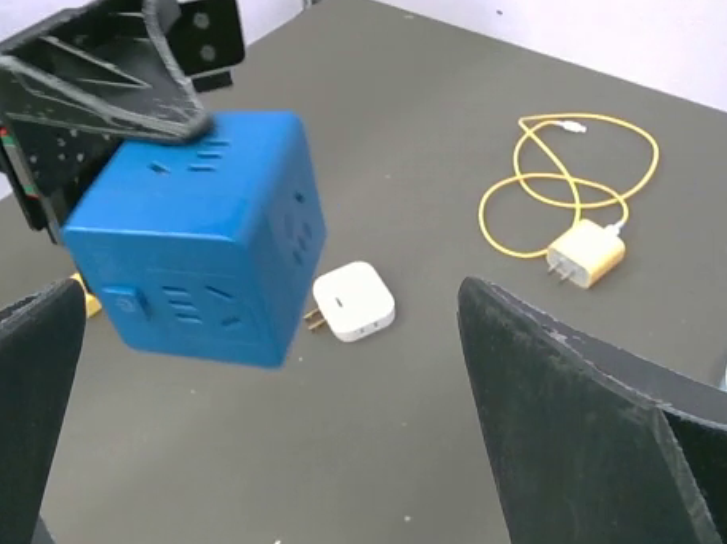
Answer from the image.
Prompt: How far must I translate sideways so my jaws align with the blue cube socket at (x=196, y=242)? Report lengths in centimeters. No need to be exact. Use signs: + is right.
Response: -2

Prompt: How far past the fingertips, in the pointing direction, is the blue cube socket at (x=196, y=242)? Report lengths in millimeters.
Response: 19

